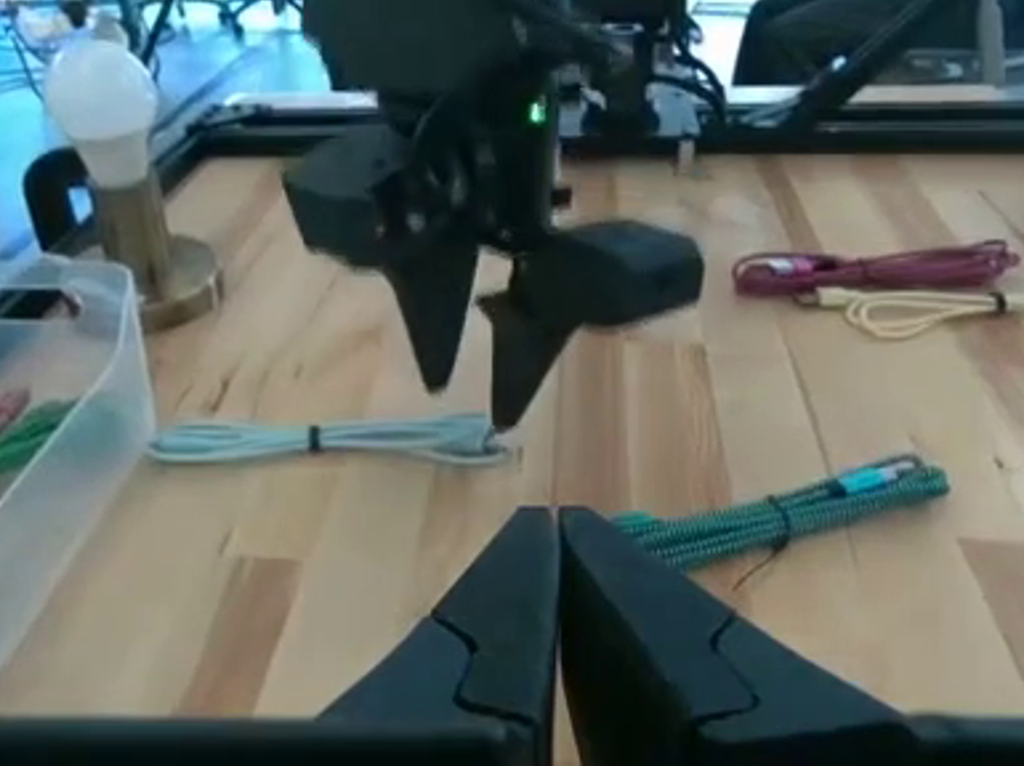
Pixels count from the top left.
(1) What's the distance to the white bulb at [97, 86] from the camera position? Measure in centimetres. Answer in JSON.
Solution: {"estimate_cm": 45.7}
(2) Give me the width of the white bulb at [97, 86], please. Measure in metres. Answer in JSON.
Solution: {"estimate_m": 0.053}
